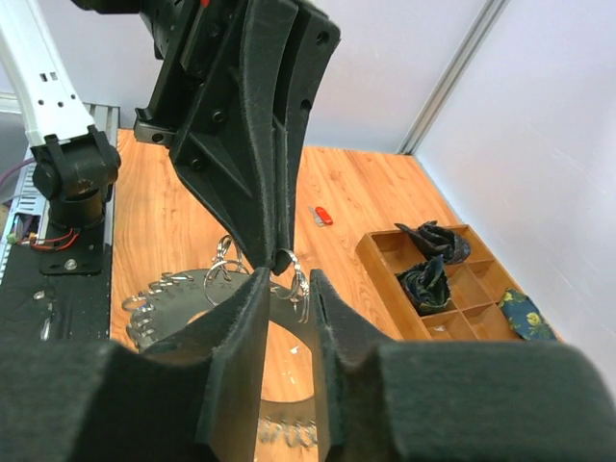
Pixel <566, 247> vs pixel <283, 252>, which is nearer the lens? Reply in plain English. In this photo, of pixel <566, 247> and pixel <283, 252>, the one closer to the camera is pixel <283, 252>.
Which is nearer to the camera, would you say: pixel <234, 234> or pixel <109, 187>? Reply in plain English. Looking at pixel <234, 234> and pixel <109, 187>, what sits nearer the lens is pixel <234, 234>.
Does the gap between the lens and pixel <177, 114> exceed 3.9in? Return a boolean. true
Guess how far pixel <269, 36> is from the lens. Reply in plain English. Pixel <269, 36> has a depth from the camera of 6.2in.
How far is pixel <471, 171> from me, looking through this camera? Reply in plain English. The range from the camera to pixel <471, 171> is 33.9in.
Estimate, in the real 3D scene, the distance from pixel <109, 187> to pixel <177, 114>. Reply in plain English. Measured in 3D, the distance from pixel <109, 187> to pixel <177, 114> is 16.8in.
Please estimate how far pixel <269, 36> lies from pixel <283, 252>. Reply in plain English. The Euclidean distance from pixel <269, 36> to pixel <283, 252> measures 3.7in.
